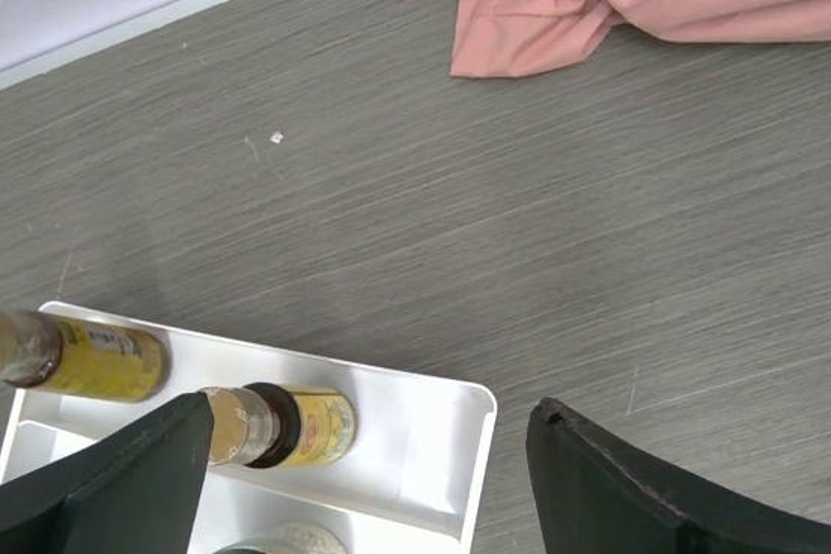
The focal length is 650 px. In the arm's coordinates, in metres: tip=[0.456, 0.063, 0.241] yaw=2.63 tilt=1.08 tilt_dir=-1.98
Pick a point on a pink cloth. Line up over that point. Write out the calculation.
Pink cloth: pixel (541, 9)
Going straight down, the gripper lands at: (447, 441)
Error right in the image ~ 0.062 m
Error up in the image ~ 0.238 m
Image right, in the arm's axes = (cos(yaw), sin(yaw)) = (cos(2.63), sin(2.63)) = (-0.872, 0.490)
Image up, in the arm's axes = (-sin(yaw), cos(yaw)) = (-0.490, -0.872)
Move = error right * image right + error up * image up = 0.062 * (-0.872, 0.490) + 0.238 * (-0.490, -0.872) = (-0.171, -0.177) m
Target = tip + move = (0.456, 0.063) + (-0.171, -0.177) = (0.285, -0.114) m
Length of the move = sqrt((-0.171)**2 + (-0.177)**2) = 0.246 m
Lined up to begin with (within 0.02 m)? 0.246 >= 0.02, so no
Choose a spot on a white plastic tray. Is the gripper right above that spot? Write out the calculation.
White plastic tray: pixel (395, 497)
Going straight down, the gripper lands at: (447, 441)
Error right in the image ~ -0.030 m
Error up in the image ~ -0.031 m
Image right, in the arm's axes = (cos(yaw), sin(yaw)) = (cos(2.63), sin(2.63)) = (-0.872, 0.490)
Image up, in the arm's axes = (-sin(yaw), cos(yaw)) = (-0.490, -0.872)
Move = error right * image right + error up * image up = -0.030 * (-0.872, 0.490) + (-0.031) * (-0.490, -0.872) = (0.041, 0.012) m
Target = tip + move = (0.456, 0.063) + (0.041, 0.012) = (0.497, 0.075) m
Length of the move = sqrt(0.041**2 + 0.012**2) = 0.043 m
Lined up (within 0.02 m)? 0.043 >= 0.02, so no
